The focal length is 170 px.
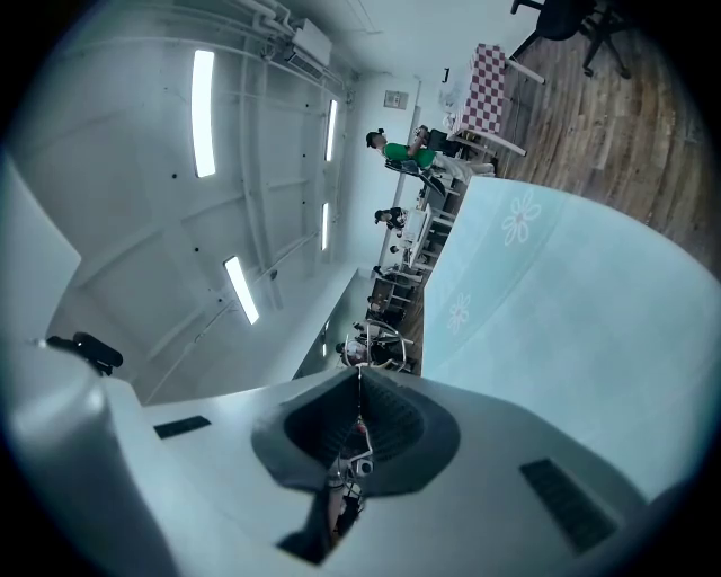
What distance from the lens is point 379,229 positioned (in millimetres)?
4678

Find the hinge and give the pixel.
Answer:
(358, 424)

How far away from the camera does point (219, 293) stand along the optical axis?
8.225ft

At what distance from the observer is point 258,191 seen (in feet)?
7.666

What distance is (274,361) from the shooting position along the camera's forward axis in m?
3.006

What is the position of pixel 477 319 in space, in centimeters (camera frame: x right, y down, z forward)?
(33.3, 9.6, 42.2)

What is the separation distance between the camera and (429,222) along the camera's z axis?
201.7cm

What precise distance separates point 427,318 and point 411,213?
1.716m

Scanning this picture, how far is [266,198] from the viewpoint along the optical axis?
2490mm

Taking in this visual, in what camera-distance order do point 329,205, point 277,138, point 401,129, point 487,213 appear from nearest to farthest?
point 487,213 → point 277,138 → point 401,129 → point 329,205

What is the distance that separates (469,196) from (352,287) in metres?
4.757

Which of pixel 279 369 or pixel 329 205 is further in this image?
pixel 329 205

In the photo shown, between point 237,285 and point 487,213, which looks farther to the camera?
point 237,285

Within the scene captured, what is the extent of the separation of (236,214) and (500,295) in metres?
3.320

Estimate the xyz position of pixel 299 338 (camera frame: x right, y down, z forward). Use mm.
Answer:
(-1302, 1144, 3480)

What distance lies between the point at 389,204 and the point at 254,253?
3440mm

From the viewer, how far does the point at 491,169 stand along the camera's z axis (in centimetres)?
165.4

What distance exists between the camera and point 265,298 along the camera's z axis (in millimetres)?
3558
